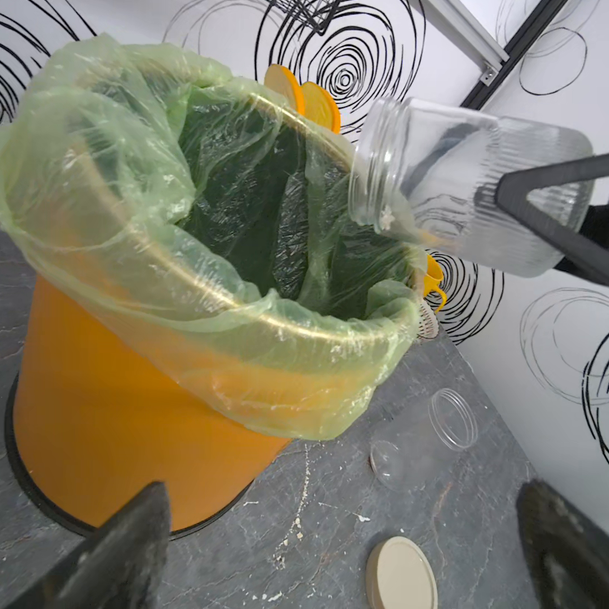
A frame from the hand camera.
**How much lateral travel brings the tool tip in line with the cream lid? Roughly is fine. Write numbers in words.**
Sixty-one millimetres right

**What vertical offset, in the gripper frame, lies between the cream lid and the gripper's approach axis? Roughly is fine. Write numbers in words.**
Three hundred forty-two millimetres down

**How far ahead of your fingertips is the cream lid, counting only the way the gripper faces? Roughly is fine. Write numbers in words.**
One hundred fifty-two millimetres

**What is the remaining forward travel for the fingers to reach the orange bucket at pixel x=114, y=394? Roughly is fine. Write numbers in words.**
Ninety-two millimetres

**The orange bucket, relative to the gripper: left side or right side?**
Left

